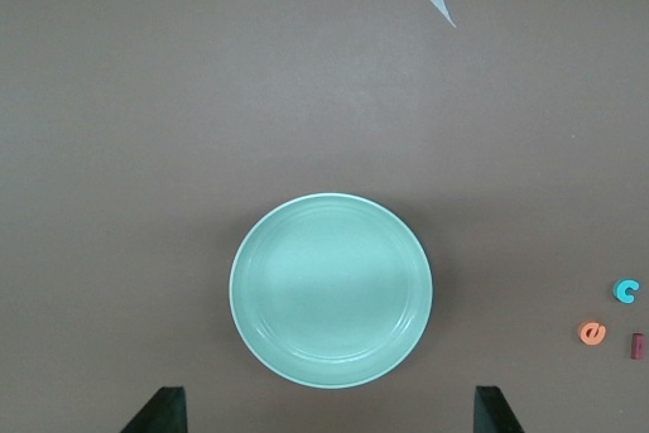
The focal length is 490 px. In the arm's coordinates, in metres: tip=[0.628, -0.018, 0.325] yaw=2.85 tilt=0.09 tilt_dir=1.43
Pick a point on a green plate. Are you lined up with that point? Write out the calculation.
Green plate: pixel (331, 277)
Going straight down, the gripper lands at: (348, 217)
Error right in the picture ≈ -0.018 m
Error up in the picture ≈ -0.061 m
Picture right, in the arm's axes = (cos(yaw), sin(yaw)) = (cos(2.85), sin(2.85)) = (-0.958, 0.287)
Picture up, in the arm's axes = (-sin(yaw), cos(yaw)) = (-0.287, -0.958)
Move = error right · picture right + error up · picture up = -0.018 · (-0.958, 0.287) + (-0.061) · (-0.287, -0.958) = (0.035, 0.053) m
New position = tip + move = (0.628, -0.018) + (0.035, 0.053) = (0.663, 0.035) m
Length of the move = √(0.035² + 0.053²) = 0.064 m
Lined up (within 0.02 m)? 0.064 ≥ 0.02, so no
